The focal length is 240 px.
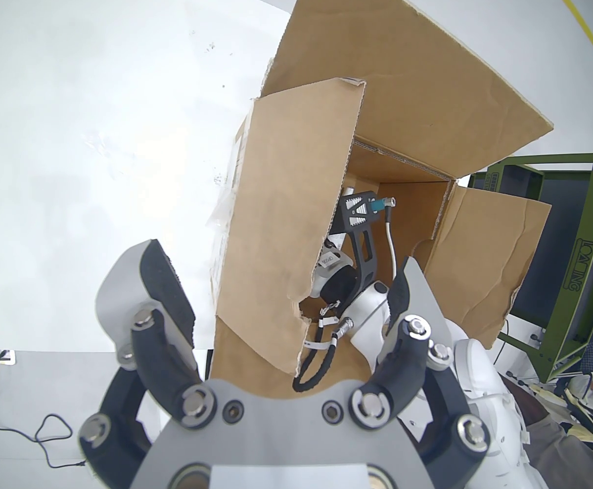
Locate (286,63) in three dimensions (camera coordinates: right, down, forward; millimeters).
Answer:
(-8, -152, 191)

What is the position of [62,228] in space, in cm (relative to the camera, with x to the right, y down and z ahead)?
(-34.0, -2.3, 30.5)

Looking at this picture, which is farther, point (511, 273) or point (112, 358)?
point (112, 358)

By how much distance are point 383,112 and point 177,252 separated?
350 millimetres

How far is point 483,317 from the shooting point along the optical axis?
348 millimetres

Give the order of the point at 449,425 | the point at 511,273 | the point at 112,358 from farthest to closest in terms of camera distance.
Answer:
the point at 112,358 > the point at 511,273 > the point at 449,425

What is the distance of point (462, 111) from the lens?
231 mm

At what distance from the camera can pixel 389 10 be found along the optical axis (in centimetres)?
15.0

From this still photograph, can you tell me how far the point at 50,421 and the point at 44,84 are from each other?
4.443ft

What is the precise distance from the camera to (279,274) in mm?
184

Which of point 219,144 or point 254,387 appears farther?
point 219,144

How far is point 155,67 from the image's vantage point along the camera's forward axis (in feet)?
1.004

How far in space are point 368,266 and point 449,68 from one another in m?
0.189

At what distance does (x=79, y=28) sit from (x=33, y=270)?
0.342 metres

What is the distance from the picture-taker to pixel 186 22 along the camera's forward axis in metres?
0.305

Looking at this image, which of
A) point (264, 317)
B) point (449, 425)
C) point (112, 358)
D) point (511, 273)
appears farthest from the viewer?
point (112, 358)

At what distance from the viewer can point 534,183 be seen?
100.2 centimetres

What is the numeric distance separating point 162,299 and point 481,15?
211.5 centimetres

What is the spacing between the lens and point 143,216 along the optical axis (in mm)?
344

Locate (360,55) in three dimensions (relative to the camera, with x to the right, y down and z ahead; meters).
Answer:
(0.051, -0.152, 0.183)

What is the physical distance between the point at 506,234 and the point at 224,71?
0.477m

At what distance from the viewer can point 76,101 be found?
11.00 inches
